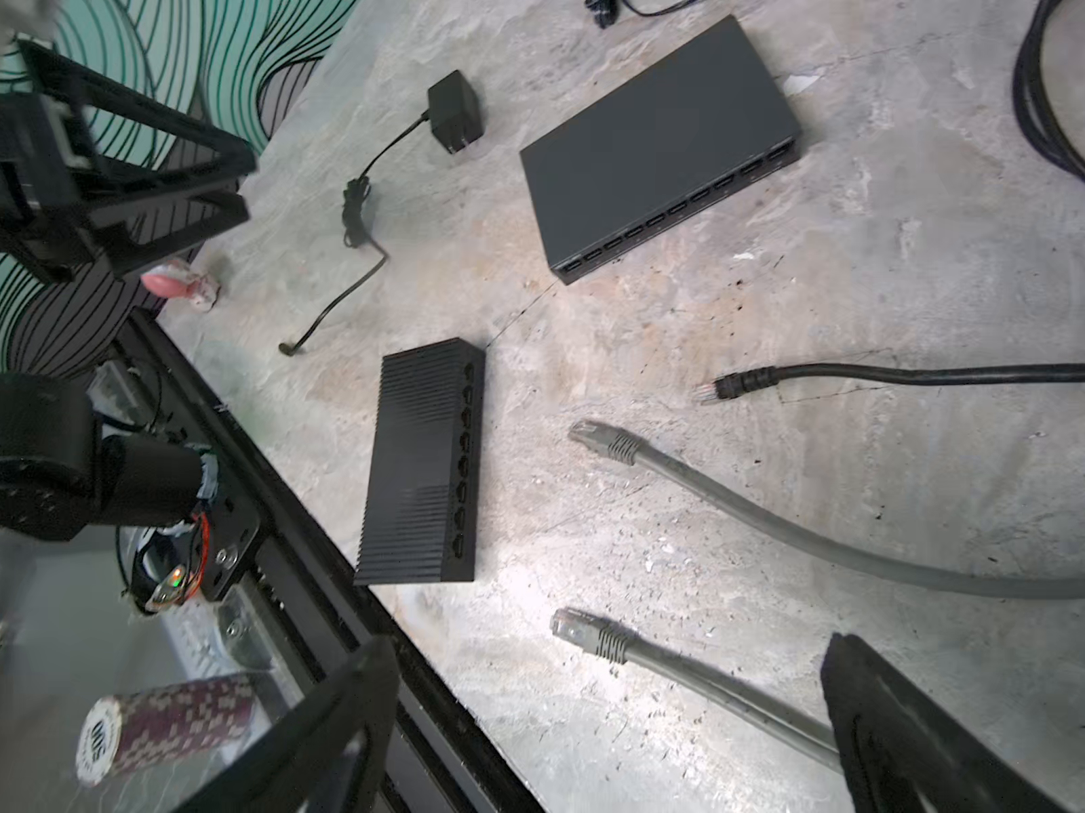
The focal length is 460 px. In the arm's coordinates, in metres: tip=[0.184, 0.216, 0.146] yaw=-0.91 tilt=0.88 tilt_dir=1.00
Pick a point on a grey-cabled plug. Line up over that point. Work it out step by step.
Grey-cabled plug: at (601, 442)
Spot straight below the gripper: (715, 612)
Error right in the image ≈ -0.053 m
Error up in the image ≈ 0.080 m
Image right, in the arm's axes = (cos(yaw), sin(yaw)) = (cos(-0.91), sin(-0.91)) = (0.614, -0.790)
Image up, in the arm's axes = (-sin(yaw), cos(yaw)) = (0.790, 0.614)
Move = error right · image right + error up · image up = -0.053 · (0.614, -0.790) + 0.080 · (0.790, 0.614) = (0.031, 0.091) m
Target = tip + move = (0.184, 0.216) + (0.031, 0.091) = (0.215, 0.307) m
Distance to move = √(0.031² + 0.091²) = 0.096 m
Lined up before the move (within 0.02 m)? 0.096 ≥ 0.02, so no
